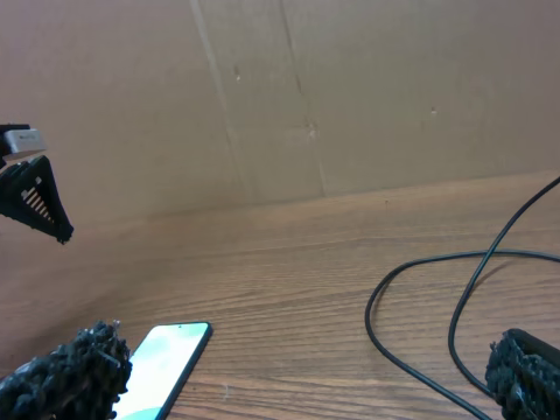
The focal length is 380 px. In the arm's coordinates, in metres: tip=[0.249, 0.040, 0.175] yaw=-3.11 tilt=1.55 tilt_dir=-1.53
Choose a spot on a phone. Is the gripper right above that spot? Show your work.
Phone: pixel (165, 356)
Where the gripper would land: below the image
Error right in the image: about -0.196 m
Error up in the image: about 0.199 m
Image right, in the arm's axes = (cos(yaw), sin(yaw)) = (cos(-3.11), sin(-3.11)) = (-1.000, -0.032)
Image up, in the arm's axes = (-sin(yaw), cos(yaw)) = (0.032, -1.000)
Move = error right * image right + error up * image up = -0.196 * (-1.000, -0.032) + 0.199 * (0.032, -1.000) = (0.202, -0.193) m
New position = tip + move = (0.249, 0.040) + (0.202, -0.193) = (0.451, -0.153) m
Distance to move = sqrt(0.202^2 + (-0.193)^2) = 0.279 m
Lined up (within 0.02 m)? 0.279 >= 0.02, so no
